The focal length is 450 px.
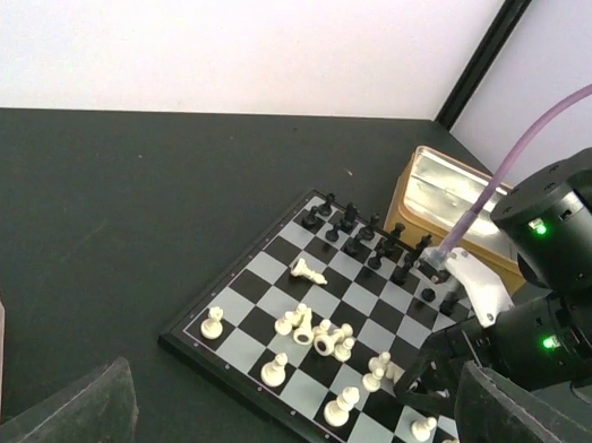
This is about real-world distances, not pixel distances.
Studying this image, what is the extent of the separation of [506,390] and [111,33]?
58.9 cm

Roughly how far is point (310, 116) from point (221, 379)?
492 millimetres

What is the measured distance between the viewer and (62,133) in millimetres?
522

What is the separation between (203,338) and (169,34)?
0.40m

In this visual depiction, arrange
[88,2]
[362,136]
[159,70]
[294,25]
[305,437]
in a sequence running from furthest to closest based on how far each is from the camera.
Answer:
1. [362,136]
2. [294,25]
3. [159,70]
4. [88,2]
5. [305,437]

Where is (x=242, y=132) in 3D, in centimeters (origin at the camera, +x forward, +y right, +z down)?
(63.7, -7.6, -12.6)

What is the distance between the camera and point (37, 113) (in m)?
0.54

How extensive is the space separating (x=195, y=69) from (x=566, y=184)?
513mm

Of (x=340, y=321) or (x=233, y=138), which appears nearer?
(x=340, y=321)

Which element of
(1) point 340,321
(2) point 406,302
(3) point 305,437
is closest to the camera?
(3) point 305,437

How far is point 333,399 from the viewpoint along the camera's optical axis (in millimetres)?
359

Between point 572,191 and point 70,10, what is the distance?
531 mm

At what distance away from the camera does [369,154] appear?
27.78 inches

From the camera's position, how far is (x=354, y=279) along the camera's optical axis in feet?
1.54

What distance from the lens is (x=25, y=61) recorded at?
0.52 m

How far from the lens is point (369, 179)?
2.137 feet

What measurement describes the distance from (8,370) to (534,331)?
36.6cm

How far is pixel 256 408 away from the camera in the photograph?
341 millimetres

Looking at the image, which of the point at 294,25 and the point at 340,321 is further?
the point at 294,25

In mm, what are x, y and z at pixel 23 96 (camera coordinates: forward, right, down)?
(545, -335, -154)

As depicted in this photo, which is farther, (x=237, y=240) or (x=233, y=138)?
(x=233, y=138)

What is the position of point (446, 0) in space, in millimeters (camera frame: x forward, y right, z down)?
(722, 242, -356)

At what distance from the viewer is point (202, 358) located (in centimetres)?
35.2
